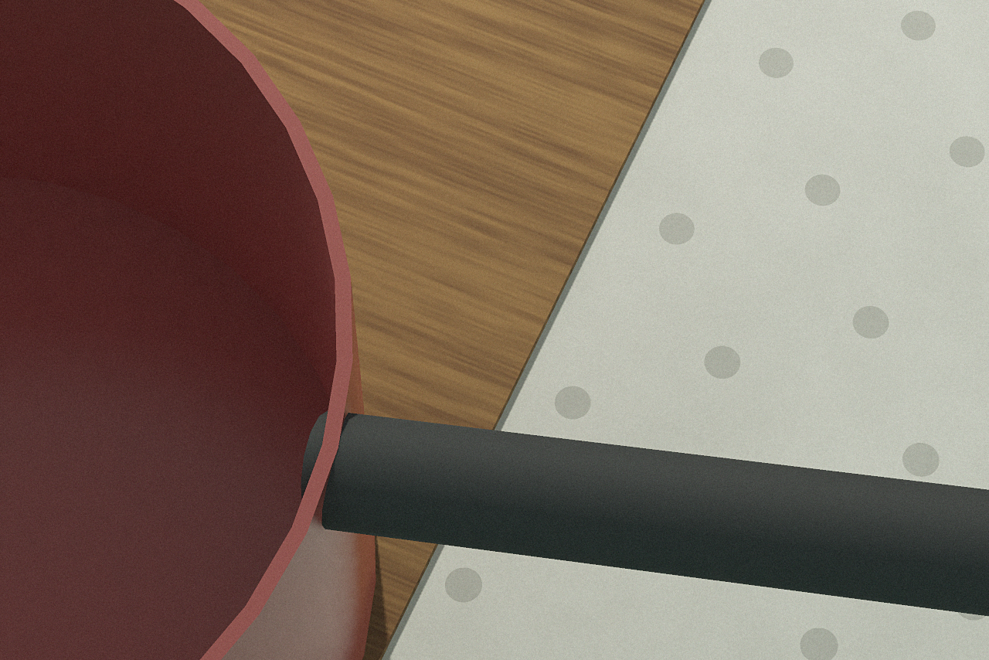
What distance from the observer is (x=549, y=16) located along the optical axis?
2.540 ft

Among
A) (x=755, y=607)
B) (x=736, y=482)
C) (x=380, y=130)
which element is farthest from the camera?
(x=380, y=130)

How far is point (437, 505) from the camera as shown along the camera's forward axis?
59.8cm

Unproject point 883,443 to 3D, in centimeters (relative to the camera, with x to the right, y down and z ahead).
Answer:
(8.6, 2.5, 72.9)

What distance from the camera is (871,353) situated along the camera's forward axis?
2.421 ft

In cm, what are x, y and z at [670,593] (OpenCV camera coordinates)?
(3.8, 5.7, 71.5)

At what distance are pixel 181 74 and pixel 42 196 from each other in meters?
0.092

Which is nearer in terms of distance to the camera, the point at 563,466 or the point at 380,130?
the point at 563,466

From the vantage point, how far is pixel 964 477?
0.725m

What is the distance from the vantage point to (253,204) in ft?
2.286

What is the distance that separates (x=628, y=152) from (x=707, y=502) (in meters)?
0.189

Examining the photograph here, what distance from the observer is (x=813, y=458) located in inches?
28.65

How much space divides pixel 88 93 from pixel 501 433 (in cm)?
15.4

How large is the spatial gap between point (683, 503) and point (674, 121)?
0.196 m

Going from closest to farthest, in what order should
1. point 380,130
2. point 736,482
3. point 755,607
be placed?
point 736,482, point 755,607, point 380,130

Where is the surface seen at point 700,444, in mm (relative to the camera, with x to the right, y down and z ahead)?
(45, 25, 730)

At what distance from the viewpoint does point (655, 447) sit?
2.395 feet

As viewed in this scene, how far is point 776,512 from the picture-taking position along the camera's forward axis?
580 mm

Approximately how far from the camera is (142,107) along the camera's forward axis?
0.702m

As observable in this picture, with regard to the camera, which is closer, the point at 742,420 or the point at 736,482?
the point at 736,482

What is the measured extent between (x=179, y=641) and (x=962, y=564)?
0.203m

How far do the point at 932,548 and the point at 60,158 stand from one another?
25.4 cm
